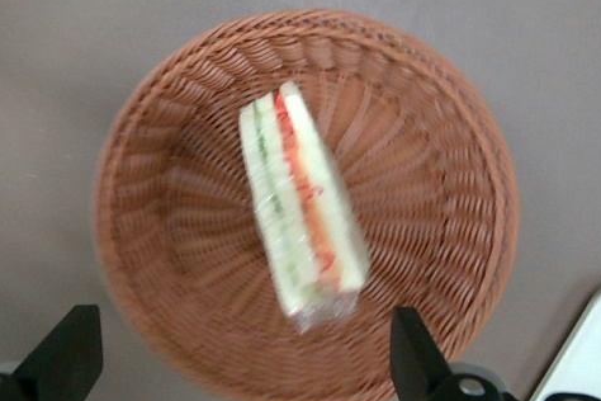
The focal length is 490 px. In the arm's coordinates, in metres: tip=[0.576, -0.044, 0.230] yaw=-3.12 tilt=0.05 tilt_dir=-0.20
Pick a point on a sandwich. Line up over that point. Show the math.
Sandwich: pixel (301, 213)
Where the gripper would land: (274, 210)
Error right in the picture ≈ 0.016 m
Error up in the picture ≈ -0.001 m
Picture right, in the arm's axes = (cos(yaw), sin(yaw)) = (cos(-3.12), sin(-3.12)) = (-1.000, -0.022)
Picture up, in the arm's axes = (-sin(yaw), cos(yaw)) = (0.022, -1.000)
Move = error right × picture right + error up × picture up = 0.016 × (-1.000, -0.022) + (-0.001) × (0.022, -1.000) = (-0.016, 0.001) m
Goal = tip + move = (0.576, -0.044) + (-0.016, 0.001) = (0.560, -0.043) m
Length of the move = √((-0.016)² + 0.001²) = 0.016 m
Lined up before moving (within 0.02 m)? 0.016 < 0.02, so yes
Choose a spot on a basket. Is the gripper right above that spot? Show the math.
Basket: pixel (169, 227)
Where the gripper would land: (274, 210)
Error right in the picture ≈ -0.089 m
Error up in the picture ≈ -0.037 m
Picture right, in the arm's axes = (cos(yaw), sin(yaw)) = (cos(-3.12), sin(-3.12)) = (-1.000, -0.022)
Picture up, in the arm's axes = (-sin(yaw), cos(yaw)) = (0.022, -1.000)
Move = error right × picture right + error up × picture up = -0.089 × (-1.000, -0.022) + (-0.037) × (0.022, -1.000) = (0.088, 0.039) m
Goal = tip + move = (0.576, -0.044) + (0.088, 0.039) = (0.664, -0.005) m
Length of the move = √(0.088² + 0.039²) = 0.096 m
Lined up (within 0.02 m)? 0.096 ≥ 0.02, so no
